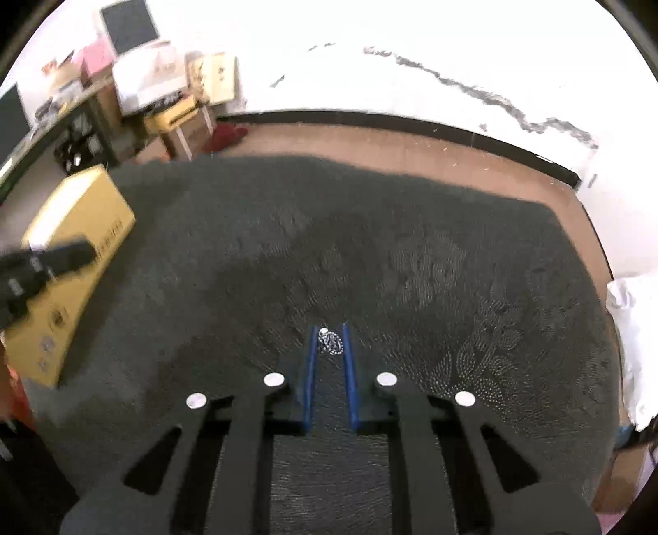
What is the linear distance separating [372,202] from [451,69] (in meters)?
1.240

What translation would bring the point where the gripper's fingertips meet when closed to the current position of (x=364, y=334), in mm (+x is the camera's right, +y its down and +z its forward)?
(26, 14, 63)

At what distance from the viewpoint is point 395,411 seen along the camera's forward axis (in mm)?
65

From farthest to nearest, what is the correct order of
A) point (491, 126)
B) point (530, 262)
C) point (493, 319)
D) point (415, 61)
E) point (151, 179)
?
point (491, 126) > point (415, 61) > point (151, 179) > point (530, 262) > point (493, 319)

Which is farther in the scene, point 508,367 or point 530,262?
point 530,262

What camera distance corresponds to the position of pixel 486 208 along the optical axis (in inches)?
10.47

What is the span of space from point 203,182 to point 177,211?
64 mm

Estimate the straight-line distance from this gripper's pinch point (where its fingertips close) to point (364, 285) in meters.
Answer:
0.095

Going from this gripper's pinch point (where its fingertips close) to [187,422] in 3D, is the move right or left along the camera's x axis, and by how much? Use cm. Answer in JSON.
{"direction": "left", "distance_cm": 4.3}

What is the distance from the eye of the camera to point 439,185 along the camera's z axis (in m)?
0.294

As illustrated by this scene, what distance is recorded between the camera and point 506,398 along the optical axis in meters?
0.146

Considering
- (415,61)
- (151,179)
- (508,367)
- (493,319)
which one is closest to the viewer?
(508,367)

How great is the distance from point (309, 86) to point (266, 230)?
54.03 inches

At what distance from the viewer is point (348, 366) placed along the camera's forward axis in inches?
3.64

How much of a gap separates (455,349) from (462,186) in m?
0.227

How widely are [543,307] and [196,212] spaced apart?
0.423 metres

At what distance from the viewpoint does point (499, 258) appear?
8.76 inches

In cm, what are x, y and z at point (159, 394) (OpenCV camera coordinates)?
(-15.3, 11.1, 16.6)

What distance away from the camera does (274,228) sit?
0.865 feet

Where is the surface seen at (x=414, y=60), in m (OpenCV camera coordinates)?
(0.426, -1.061, 0.896)

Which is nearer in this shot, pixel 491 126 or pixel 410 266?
pixel 410 266

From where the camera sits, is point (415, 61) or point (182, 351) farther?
point (415, 61)

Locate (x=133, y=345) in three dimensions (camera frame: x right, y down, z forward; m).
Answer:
(-0.204, 0.079, 0.192)

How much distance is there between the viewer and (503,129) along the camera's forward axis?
0.995 meters

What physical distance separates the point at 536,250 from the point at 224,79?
1.680 metres

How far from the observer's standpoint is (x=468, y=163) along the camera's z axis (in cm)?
108.8

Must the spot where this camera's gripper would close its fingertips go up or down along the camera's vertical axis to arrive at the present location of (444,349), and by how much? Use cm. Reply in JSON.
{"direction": "down", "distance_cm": 2.7}
